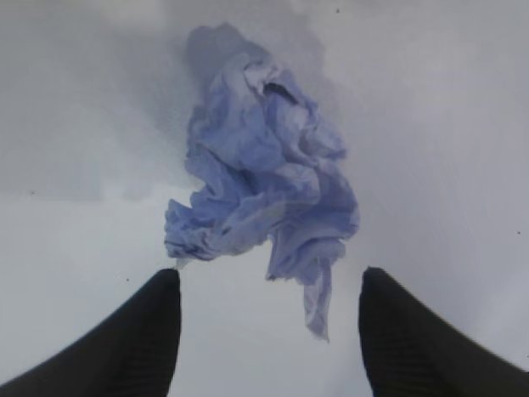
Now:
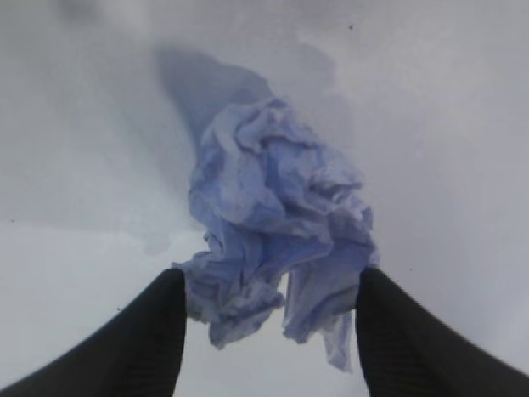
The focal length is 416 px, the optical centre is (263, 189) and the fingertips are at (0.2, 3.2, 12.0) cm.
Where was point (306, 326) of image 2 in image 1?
[286, 268]
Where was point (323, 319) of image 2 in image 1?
[304, 265]
